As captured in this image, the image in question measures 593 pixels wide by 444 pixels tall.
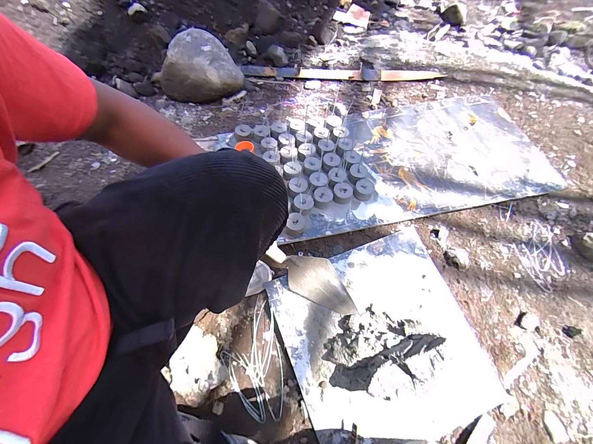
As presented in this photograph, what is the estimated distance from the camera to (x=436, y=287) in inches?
26.74

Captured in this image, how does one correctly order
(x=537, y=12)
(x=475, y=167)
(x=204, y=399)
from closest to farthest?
(x=204, y=399), (x=475, y=167), (x=537, y=12)

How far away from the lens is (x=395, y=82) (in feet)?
3.551

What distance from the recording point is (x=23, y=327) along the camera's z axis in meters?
0.220

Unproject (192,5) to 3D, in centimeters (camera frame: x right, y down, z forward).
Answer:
(-42.3, -88.3, 107.3)

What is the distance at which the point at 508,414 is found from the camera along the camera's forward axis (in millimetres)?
590

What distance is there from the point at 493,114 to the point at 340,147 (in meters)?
0.615

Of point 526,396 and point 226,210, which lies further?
point 526,396

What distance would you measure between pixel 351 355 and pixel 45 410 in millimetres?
501

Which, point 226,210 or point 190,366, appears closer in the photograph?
point 226,210

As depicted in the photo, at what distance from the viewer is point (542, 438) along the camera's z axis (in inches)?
22.82

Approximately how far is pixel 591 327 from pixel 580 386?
0.157 m

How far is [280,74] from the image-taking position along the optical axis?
3.736 ft

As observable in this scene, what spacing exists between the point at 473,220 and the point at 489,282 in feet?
0.618

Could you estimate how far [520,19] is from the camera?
1643 millimetres

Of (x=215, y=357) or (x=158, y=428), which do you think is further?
(x=215, y=357)

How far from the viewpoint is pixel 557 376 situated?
63.3 cm

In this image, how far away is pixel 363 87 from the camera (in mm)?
1075

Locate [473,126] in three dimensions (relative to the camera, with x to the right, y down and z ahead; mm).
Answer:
(614, -333, 917)

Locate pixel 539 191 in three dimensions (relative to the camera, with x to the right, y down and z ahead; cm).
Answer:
(73.5, -9.3, 79.9)

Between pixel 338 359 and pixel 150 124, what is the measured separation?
58.0cm

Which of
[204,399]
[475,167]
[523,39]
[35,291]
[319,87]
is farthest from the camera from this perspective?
[523,39]

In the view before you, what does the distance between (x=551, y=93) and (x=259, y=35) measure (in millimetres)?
1250
